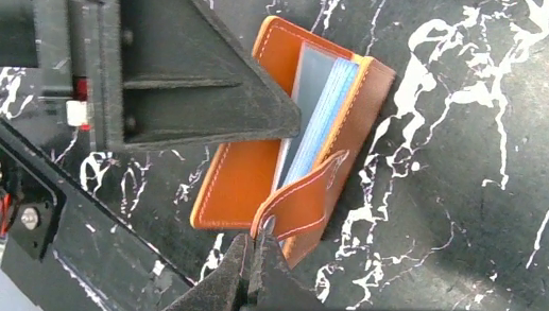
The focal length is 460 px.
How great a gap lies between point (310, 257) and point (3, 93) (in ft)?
1.11

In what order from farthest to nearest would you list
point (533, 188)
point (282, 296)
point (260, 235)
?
point (533, 188)
point (260, 235)
point (282, 296)

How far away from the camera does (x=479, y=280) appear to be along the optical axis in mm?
224

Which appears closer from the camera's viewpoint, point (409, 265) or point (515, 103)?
point (515, 103)

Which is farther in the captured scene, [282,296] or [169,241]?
[169,241]

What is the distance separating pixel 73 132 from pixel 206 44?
24.9cm

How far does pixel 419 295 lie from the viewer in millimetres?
238

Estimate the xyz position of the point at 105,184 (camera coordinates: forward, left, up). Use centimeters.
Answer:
(36.1, 13.2, -2.3)

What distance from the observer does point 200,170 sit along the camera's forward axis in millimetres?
313

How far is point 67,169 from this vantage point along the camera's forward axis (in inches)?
15.17

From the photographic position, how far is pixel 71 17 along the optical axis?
6.24 inches

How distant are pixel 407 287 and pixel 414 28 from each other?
136mm

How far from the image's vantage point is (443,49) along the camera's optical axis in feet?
0.77

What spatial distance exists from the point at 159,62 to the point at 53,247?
29.7 centimetres

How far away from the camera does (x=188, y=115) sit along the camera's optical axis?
18.0 cm

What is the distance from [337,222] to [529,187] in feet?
0.33

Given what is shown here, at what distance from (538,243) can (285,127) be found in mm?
132

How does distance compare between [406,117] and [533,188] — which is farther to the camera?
[406,117]

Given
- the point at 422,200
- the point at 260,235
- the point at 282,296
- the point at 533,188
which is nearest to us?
the point at 282,296

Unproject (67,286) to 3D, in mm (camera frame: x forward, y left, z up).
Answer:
(386, 177, -112)

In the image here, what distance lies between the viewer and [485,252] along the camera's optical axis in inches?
8.76

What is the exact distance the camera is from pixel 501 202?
219 millimetres

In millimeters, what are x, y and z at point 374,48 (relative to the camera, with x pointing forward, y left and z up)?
(253, -54, 57)
